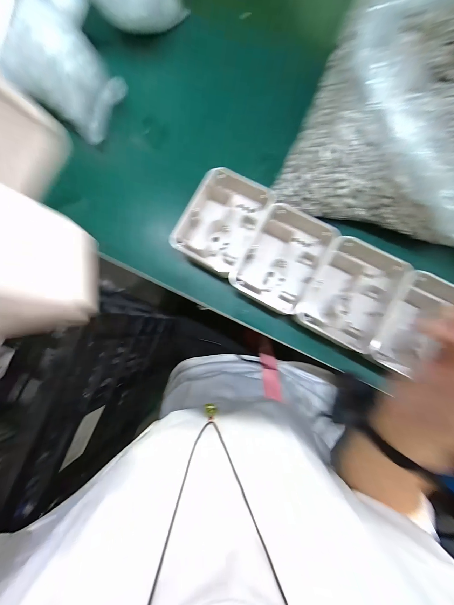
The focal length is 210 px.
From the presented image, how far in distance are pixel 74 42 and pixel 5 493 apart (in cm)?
54.2

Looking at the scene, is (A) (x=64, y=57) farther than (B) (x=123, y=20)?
No

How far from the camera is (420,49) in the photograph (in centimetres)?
22.9

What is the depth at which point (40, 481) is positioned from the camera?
0.284 meters

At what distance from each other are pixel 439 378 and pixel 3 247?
0.249 m

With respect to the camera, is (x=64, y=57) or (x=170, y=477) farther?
(x=64, y=57)

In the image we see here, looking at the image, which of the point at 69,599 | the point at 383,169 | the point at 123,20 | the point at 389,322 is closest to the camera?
the point at 69,599

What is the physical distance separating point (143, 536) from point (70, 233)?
0.206 m

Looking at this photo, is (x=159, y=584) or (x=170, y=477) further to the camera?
(x=170, y=477)

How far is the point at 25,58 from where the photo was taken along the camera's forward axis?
11.40 inches

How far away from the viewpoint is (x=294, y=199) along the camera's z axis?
301mm

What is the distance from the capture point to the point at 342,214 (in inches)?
11.65

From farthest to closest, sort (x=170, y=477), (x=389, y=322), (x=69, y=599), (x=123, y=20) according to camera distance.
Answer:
(x=123, y=20), (x=389, y=322), (x=170, y=477), (x=69, y=599)

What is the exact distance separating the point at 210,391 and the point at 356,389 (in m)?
0.245

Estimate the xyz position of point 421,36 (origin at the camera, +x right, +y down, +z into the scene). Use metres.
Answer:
(0.200, -0.273, 0.220)

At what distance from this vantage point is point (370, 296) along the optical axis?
11.31 inches

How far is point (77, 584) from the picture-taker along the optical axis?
13.1cm

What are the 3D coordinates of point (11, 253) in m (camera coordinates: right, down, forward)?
(-0.082, -0.019, 0.082)

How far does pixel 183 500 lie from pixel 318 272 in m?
0.285

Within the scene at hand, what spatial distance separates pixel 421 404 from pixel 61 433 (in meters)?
0.404

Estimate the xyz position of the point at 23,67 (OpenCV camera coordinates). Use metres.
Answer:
(-0.281, -0.326, 0.296)

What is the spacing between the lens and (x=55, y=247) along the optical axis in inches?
3.74

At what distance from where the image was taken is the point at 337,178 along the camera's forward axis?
264 mm
